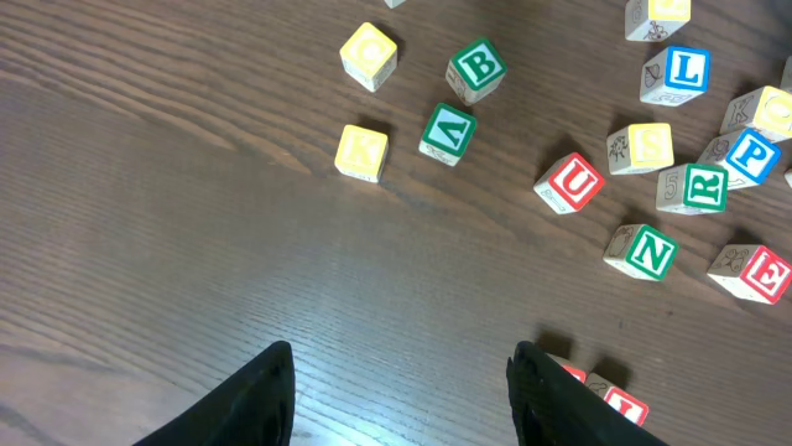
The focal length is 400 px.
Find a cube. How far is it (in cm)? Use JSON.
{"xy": [675, 74], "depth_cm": 27.7}
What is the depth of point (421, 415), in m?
0.29
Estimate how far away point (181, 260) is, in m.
0.30
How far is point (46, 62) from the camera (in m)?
0.31
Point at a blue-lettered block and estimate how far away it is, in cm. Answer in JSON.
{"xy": [740, 150], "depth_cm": 27.4}
